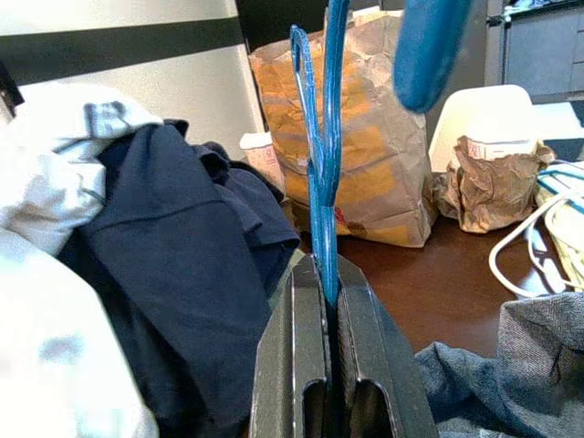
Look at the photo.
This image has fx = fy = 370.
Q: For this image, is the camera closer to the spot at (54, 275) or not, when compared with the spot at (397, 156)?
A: Yes
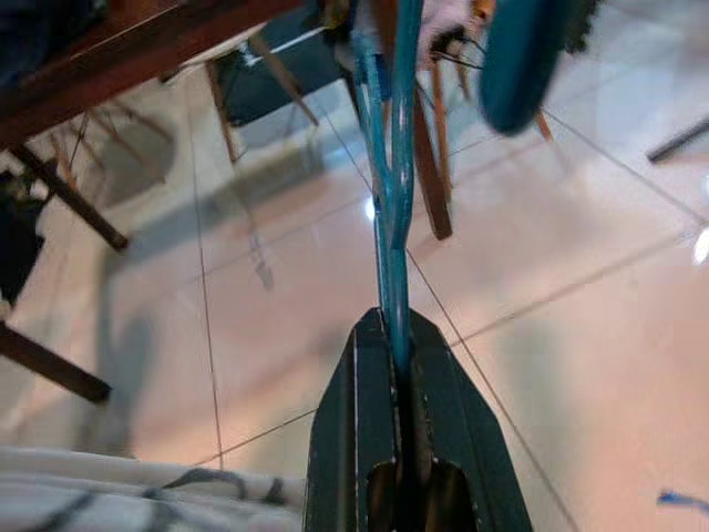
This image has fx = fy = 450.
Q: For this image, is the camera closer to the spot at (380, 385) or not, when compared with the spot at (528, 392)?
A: Yes
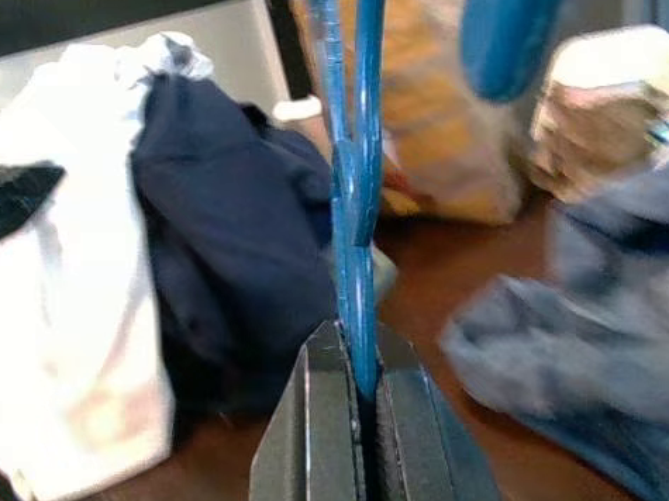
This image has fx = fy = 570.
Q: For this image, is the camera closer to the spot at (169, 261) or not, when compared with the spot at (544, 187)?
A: Yes
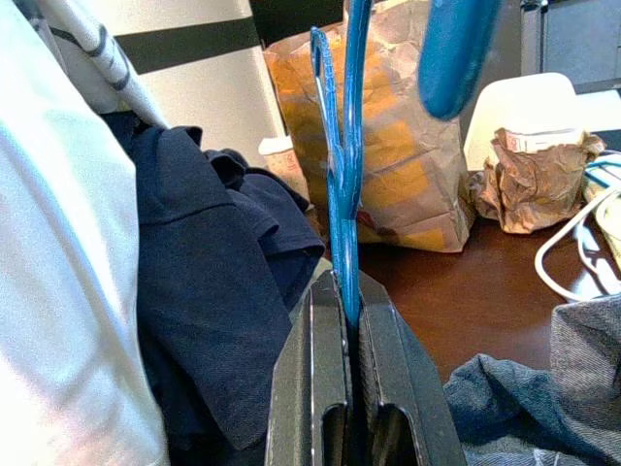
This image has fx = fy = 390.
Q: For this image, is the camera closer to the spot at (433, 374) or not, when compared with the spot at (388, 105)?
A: Yes
